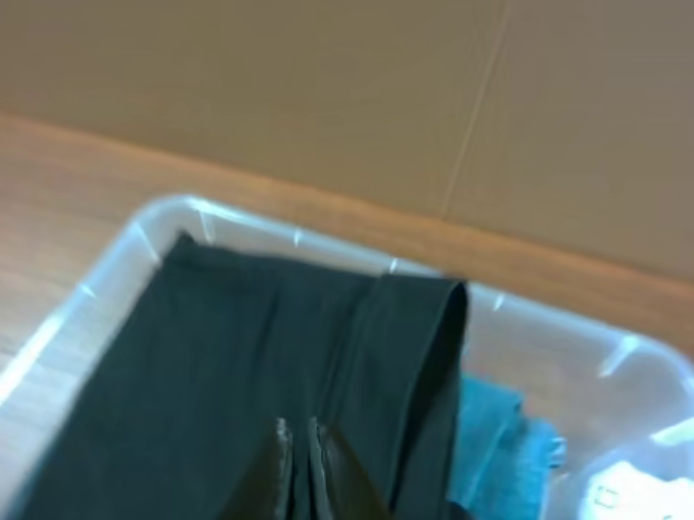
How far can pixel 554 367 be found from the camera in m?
0.251

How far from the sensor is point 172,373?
204 millimetres

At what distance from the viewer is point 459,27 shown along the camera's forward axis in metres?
0.303

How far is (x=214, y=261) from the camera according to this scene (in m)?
0.230

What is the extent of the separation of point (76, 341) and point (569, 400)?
0.817ft

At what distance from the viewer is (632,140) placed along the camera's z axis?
326 mm

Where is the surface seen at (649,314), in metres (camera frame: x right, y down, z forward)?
(0.231, 0.042, 0.389)

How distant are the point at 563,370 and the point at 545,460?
4.9 centimetres

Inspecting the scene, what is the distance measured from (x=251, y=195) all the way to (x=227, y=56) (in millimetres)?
126

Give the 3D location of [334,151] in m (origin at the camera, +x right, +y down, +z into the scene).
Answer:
(-0.012, -0.092, 0.416)

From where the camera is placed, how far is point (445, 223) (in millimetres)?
439

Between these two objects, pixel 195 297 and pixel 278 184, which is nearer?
pixel 195 297

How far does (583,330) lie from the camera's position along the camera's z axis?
0.225 m

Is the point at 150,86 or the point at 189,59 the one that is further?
the point at 150,86

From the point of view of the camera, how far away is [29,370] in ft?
0.669

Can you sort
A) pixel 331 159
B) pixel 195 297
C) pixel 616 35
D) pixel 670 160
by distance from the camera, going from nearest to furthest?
pixel 195 297
pixel 616 35
pixel 670 160
pixel 331 159

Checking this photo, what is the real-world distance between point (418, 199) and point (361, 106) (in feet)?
0.333

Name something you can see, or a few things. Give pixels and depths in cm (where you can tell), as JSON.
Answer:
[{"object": "garment", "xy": [211, 385]}, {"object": "teal cloth", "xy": [498, 436], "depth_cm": 22.0}]
